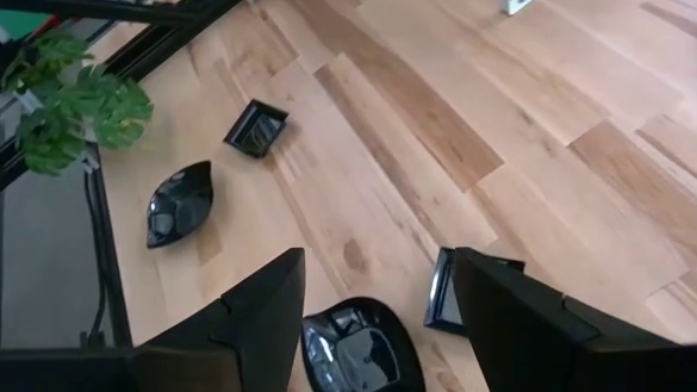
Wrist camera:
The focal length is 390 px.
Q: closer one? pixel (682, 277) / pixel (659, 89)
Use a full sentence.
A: Comparing pixel (682, 277) with pixel (659, 89), the nearer to the camera is pixel (682, 277).
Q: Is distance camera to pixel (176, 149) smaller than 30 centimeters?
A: No.
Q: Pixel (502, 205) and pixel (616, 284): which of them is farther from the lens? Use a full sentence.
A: Between pixel (502, 205) and pixel (616, 284), the object deeper in the scene is pixel (502, 205).
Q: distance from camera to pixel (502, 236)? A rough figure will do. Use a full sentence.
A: Measured from the camera, pixel (502, 236) is 31 centimeters away.
